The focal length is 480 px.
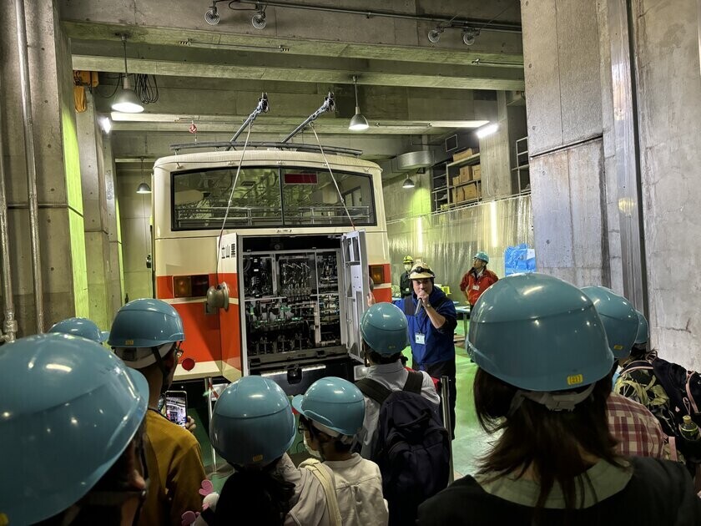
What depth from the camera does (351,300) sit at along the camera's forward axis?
5.29 m

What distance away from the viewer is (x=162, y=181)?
515cm

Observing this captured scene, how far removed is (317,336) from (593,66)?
385 cm

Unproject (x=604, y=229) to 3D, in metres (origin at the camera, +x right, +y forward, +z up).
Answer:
(2.35, 4.49, 0.31)

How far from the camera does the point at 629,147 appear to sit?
4.09m

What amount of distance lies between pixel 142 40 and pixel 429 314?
4.90 metres

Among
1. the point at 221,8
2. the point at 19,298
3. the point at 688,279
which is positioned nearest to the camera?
the point at 688,279

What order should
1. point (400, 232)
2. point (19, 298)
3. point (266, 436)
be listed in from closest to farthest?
1. point (266, 436)
2. point (19, 298)
3. point (400, 232)

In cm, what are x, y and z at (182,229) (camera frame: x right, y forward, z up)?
(-177, 512, 36)

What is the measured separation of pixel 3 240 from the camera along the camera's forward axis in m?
4.30

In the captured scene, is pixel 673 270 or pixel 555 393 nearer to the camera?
pixel 555 393

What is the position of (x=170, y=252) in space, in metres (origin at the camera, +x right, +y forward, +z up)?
(-1.86, 5.03, 0.11)

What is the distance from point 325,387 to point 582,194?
12.1 feet

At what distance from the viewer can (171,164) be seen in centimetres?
519

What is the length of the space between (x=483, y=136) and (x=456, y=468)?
33.8ft

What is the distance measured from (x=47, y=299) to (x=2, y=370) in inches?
174

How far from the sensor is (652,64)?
12.8 feet

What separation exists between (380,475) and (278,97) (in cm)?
953

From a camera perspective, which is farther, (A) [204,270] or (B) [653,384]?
(A) [204,270]

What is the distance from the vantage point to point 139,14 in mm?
5574

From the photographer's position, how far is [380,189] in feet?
19.6

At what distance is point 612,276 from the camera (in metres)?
4.40

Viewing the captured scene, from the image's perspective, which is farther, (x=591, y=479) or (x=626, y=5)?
(x=626, y=5)
